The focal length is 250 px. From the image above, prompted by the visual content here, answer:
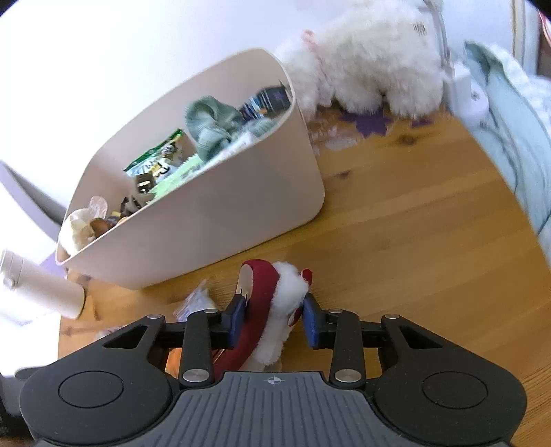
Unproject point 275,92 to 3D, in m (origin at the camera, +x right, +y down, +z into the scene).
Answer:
(0.005, -0.129, 0.203)

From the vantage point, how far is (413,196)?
0.684 ft

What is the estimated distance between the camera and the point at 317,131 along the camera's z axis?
291 millimetres

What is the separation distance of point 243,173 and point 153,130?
22.3cm

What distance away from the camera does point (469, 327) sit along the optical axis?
143mm

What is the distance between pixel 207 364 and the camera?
61 millimetres

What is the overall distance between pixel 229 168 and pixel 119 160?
0.860 feet

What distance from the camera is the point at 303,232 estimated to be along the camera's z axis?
0.240 meters

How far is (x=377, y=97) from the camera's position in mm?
255

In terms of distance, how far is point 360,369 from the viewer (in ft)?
0.190

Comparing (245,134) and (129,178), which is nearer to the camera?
(245,134)

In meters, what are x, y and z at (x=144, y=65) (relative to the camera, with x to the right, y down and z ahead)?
(-0.198, -0.269, 0.299)

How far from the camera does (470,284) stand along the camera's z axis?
156 millimetres

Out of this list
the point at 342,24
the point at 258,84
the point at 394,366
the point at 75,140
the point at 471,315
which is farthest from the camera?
the point at 75,140

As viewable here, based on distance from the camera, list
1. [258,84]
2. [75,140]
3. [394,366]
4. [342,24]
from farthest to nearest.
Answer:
[75,140]
[258,84]
[342,24]
[394,366]

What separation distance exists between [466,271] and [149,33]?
0.479 meters

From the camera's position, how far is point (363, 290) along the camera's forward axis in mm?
195

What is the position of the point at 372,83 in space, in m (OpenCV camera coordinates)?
(0.114, -0.172, 0.232)

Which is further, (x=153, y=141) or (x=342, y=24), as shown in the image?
(x=153, y=141)

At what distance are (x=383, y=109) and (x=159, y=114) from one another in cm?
28.6

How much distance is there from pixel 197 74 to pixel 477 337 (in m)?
0.388

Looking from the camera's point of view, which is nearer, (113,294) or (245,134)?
(245,134)

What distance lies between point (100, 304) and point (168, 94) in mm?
327
